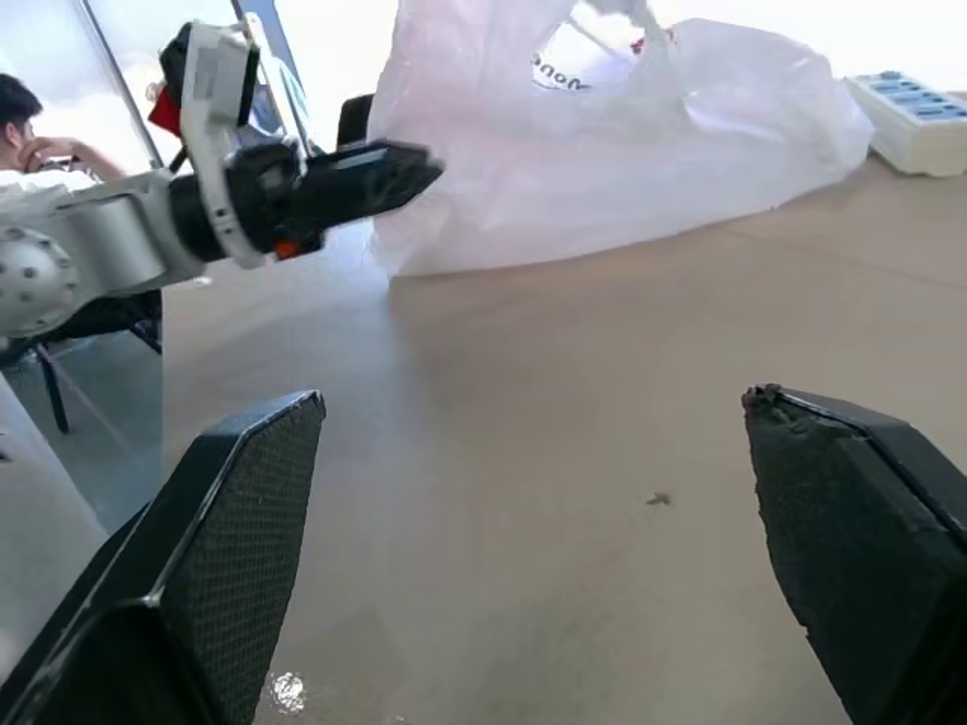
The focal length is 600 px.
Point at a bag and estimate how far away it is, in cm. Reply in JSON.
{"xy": [727, 121], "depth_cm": 36.4}
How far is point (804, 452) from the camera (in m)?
0.081
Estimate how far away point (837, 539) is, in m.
0.072
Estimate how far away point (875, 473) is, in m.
0.068
